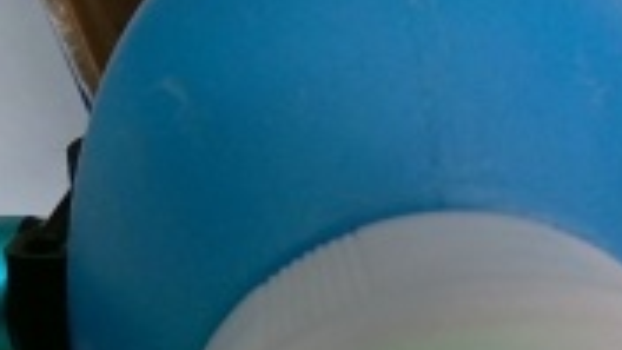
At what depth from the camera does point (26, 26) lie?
1.161 feet

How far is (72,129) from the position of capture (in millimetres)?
370

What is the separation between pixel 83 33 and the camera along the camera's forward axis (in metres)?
0.194

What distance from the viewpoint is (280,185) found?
3.27 inches

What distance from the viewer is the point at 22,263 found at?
0.323ft

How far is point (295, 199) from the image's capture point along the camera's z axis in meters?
0.082
